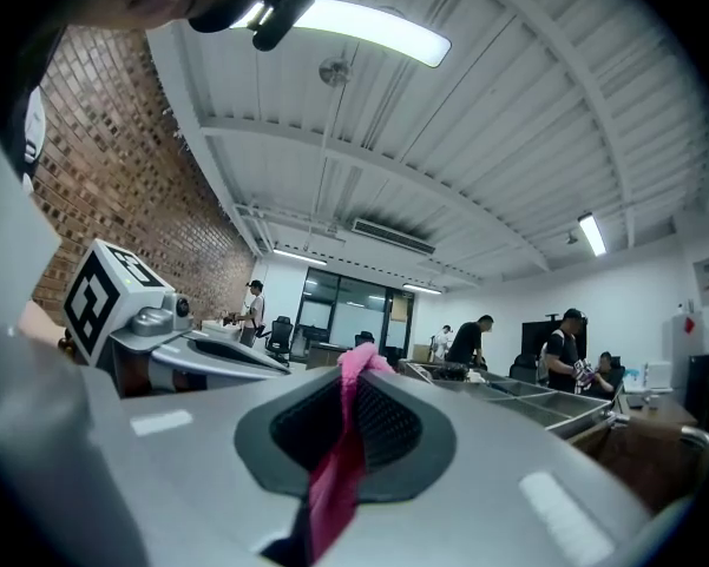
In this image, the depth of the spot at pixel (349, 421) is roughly 0.10 meters.
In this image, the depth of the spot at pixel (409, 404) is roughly 0.06 meters.
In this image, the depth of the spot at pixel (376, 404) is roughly 0.08 meters.
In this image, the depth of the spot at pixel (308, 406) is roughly 0.07 meters.
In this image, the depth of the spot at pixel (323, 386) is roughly 0.08 meters.
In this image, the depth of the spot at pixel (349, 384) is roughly 0.10 meters.
